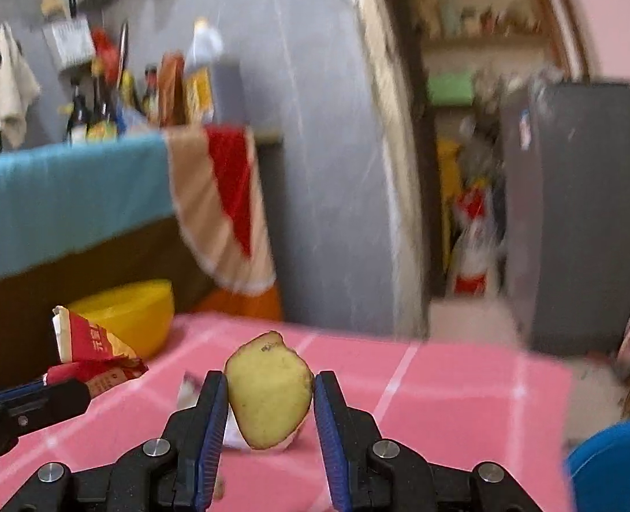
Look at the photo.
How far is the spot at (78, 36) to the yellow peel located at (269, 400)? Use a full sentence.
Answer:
The yellow peel located at (269, 400) lies at a distance from the spot at (78, 36) of about 41.2 inches.
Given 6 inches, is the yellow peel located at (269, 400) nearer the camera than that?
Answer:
yes
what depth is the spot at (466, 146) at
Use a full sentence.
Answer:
The estimated depth of the spot at (466, 146) from the camera is 57.5 inches.
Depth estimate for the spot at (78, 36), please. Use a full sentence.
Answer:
The depth of the spot at (78, 36) is 26.1 inches.
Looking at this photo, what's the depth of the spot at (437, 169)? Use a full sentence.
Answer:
The depth of the spot at (437, 169) is 55.9 inches.
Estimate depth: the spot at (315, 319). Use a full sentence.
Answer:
Relative to the camera, the spot at (315, 319) sits at a depth of 32.5 inches.
